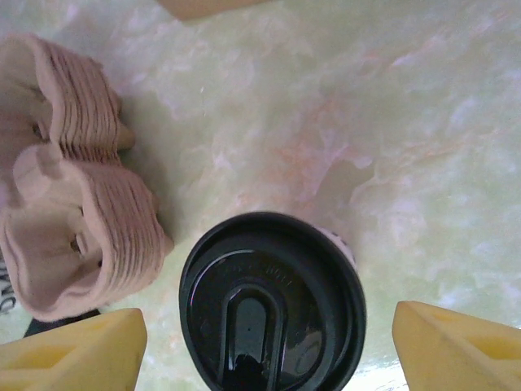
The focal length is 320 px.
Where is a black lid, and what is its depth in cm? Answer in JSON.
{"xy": [272, 303], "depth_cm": 12.5}
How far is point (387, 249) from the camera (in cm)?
22.6
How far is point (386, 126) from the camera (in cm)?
22.8
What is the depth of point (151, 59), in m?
0.308
